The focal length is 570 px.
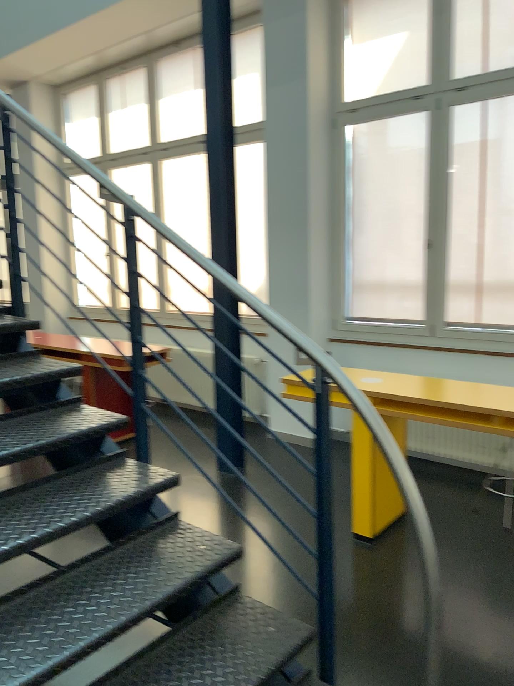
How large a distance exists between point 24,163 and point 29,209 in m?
0.21

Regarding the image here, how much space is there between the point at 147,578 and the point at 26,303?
5.29ft

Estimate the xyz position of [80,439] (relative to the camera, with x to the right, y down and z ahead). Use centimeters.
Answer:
(-69, 41, 224)

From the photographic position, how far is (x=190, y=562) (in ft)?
5.87

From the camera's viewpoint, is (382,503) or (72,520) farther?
(382,503)

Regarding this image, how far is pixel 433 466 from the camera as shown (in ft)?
14.2

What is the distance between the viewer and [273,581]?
9.23ft

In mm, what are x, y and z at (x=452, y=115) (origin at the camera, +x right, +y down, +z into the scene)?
(1447, -1620, 4203)

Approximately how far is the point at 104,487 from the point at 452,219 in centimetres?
340

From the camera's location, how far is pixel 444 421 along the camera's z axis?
2.99 metres

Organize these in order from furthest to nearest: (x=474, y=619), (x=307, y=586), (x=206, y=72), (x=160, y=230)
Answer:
(x=206, y=72)
(x=307, y=586)
(x=474, y=619)
(x=160, y=230)

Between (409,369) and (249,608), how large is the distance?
9.85ft

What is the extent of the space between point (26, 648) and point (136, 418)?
1.00 metres

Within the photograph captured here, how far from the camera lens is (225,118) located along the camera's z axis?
4.05 metres

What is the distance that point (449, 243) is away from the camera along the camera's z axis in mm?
4348

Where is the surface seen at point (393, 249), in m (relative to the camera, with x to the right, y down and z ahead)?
(1.13, -0.71, 4.70)

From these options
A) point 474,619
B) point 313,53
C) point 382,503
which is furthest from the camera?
point 313,53

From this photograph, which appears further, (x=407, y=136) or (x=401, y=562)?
(x=407, y=136)

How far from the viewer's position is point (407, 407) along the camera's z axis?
10.2 feet

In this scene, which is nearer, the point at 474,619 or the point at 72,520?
the point at 72,520

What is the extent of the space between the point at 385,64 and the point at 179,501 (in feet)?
12.0

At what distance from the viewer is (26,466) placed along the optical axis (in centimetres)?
198

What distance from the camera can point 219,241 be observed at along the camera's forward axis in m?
4.11
